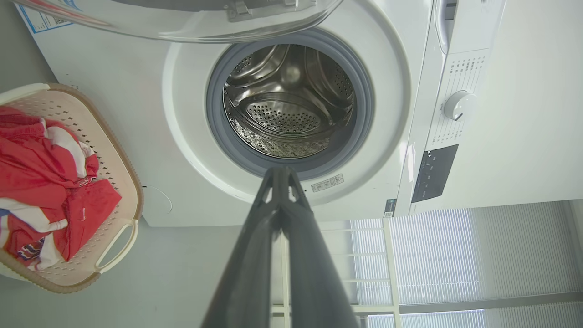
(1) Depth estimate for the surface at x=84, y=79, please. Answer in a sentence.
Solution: Seen from the camera, the surface at x=84, y=79 lies at a depth of 427mm.
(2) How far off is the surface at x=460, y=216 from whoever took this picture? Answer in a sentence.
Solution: The surface at x=460, y=216 lies at roughly 1493mm from the camera.
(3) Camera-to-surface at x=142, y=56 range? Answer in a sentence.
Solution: In camera coordinates, the surface at x=142, y=56 has a depth of 396mm.
